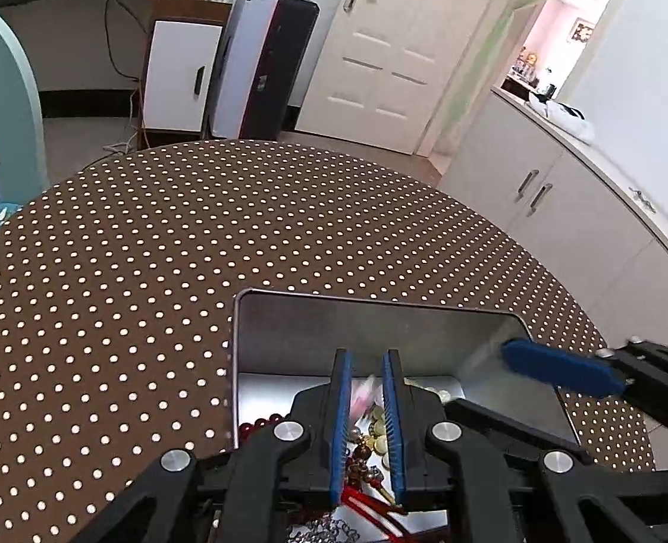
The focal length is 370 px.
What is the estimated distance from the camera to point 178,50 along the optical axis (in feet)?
3.60

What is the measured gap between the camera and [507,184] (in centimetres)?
105.9

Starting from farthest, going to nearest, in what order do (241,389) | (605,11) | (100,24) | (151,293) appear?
(100,24) → (605,11) → (151,293) → (241,389)

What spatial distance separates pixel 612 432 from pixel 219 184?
15.53 inches

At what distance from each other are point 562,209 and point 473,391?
90.6 cm

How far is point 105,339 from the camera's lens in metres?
0.17

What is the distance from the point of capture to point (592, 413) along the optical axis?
0.746 feet

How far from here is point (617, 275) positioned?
0.71 meters

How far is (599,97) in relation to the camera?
3.554 feet

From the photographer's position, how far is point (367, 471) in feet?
0.51

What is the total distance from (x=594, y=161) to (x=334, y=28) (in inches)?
58.36

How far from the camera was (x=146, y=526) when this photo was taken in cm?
5.3

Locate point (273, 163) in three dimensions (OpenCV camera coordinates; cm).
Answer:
(-5.9, -10.2, 33.6)

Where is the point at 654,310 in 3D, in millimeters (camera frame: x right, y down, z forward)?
(751, 96, 611)

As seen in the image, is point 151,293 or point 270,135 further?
point 270,135

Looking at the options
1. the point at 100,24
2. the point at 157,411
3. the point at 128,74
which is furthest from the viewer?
the point at 128,74

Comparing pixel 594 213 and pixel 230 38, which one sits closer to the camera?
pixel 594 213

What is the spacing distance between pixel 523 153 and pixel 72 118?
2.22m

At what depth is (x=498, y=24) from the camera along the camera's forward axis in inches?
67.24

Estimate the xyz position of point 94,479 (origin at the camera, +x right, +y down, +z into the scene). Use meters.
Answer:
(-0.108, 0.090, 0.115)

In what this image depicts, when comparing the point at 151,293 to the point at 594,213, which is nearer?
the point at 151,293

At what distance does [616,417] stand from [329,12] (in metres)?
2.08

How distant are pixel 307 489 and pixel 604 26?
183.5 centimetres
